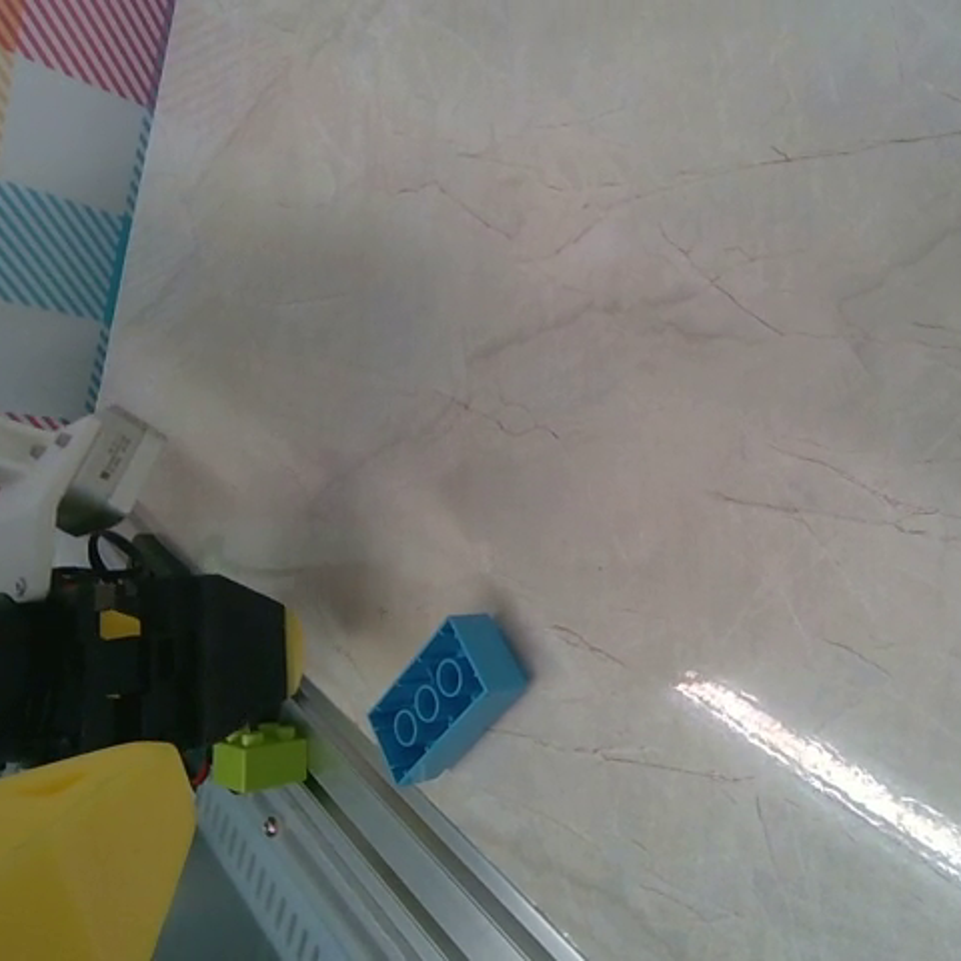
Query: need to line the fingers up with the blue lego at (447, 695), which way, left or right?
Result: left
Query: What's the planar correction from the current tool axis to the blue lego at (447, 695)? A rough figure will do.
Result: left by 4 cm, down by 11 cm
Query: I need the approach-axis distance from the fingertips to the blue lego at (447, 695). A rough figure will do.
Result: about 15 cm
